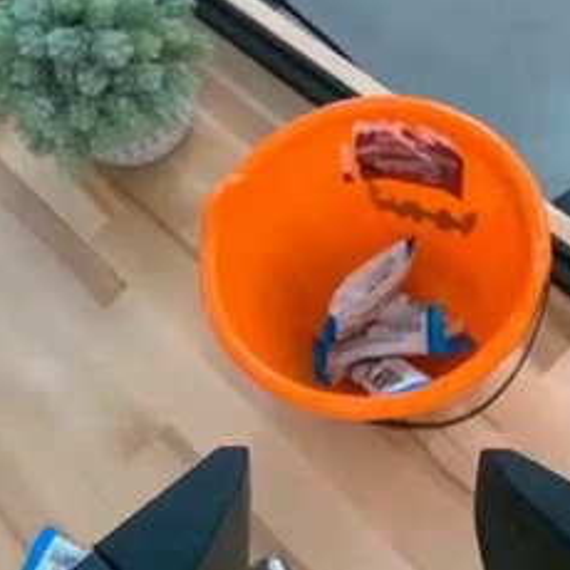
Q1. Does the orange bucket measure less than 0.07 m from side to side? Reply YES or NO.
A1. NO

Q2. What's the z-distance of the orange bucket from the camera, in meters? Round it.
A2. 0.46 m

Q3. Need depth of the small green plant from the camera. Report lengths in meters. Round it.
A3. 0.48 m

